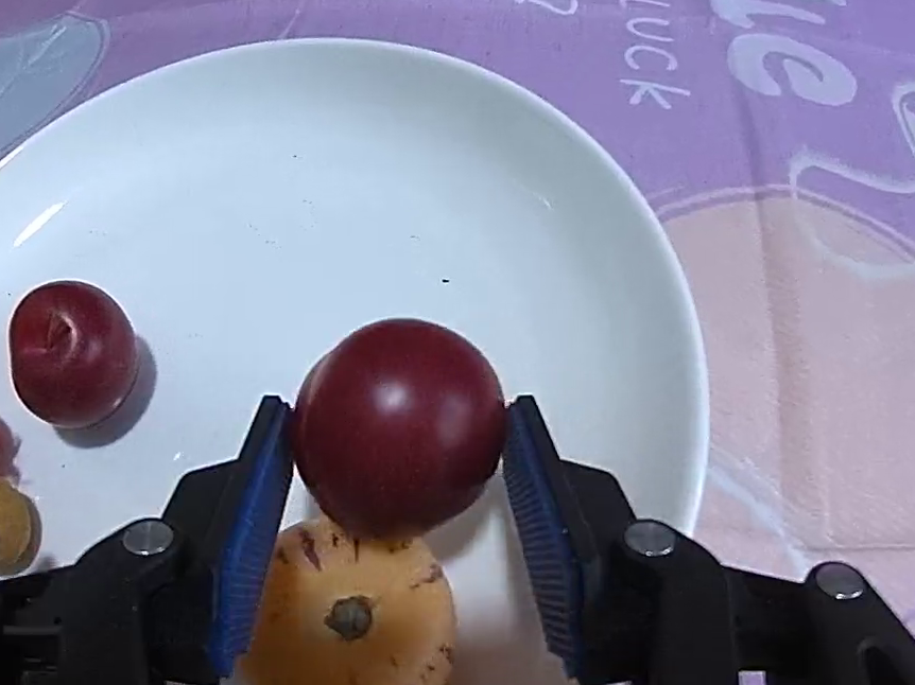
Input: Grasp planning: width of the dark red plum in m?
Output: 0.040
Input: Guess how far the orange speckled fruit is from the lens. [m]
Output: 0.105
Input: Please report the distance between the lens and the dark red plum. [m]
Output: 0.107
